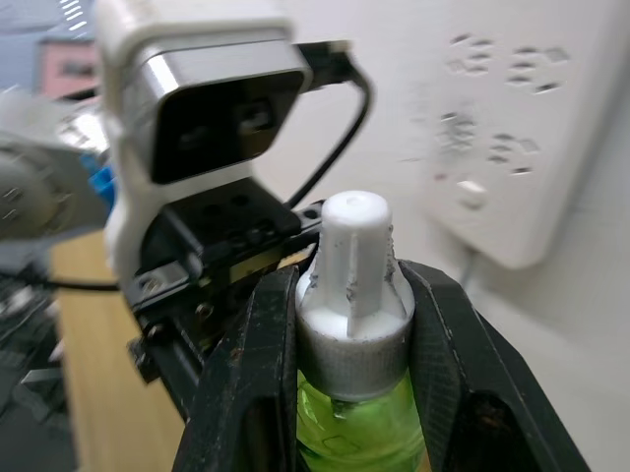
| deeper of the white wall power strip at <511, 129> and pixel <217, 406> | the white wall power strip at <511, 129> |
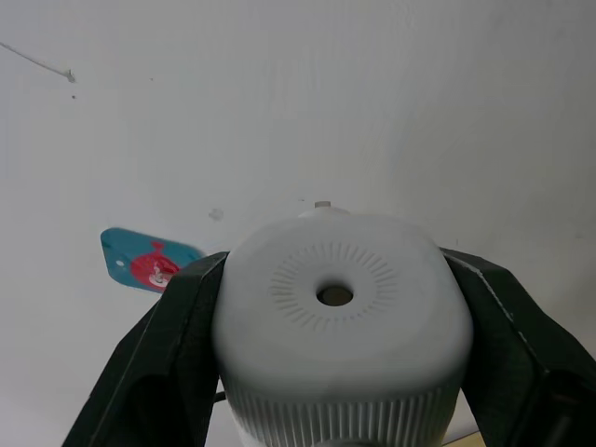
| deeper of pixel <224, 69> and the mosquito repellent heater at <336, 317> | pixel <224, 69> |
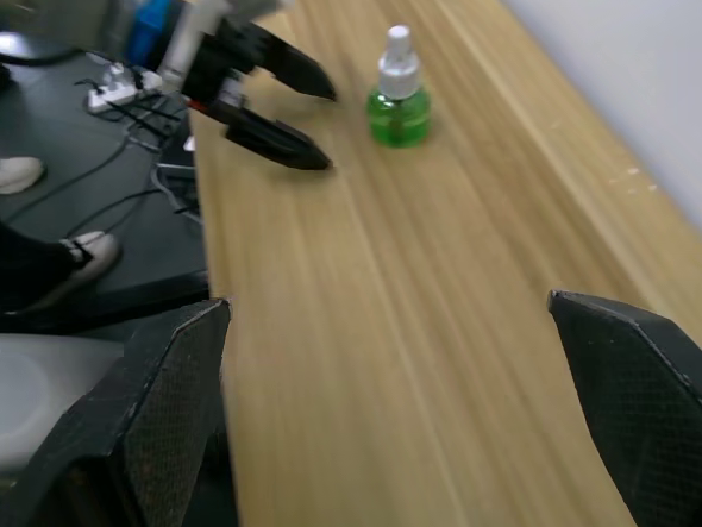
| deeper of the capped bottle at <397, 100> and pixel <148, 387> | the capped bottle at <397, 100> |
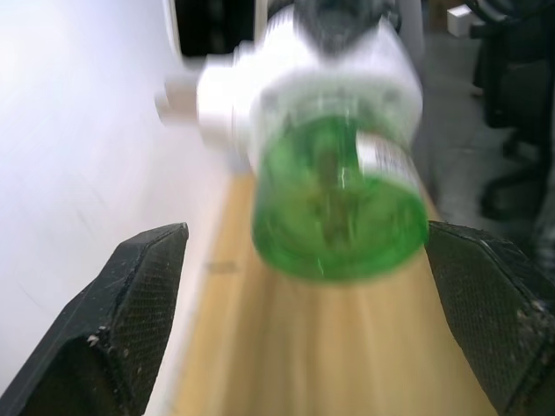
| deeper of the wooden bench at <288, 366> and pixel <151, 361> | the wooden bench at <288, 366> |
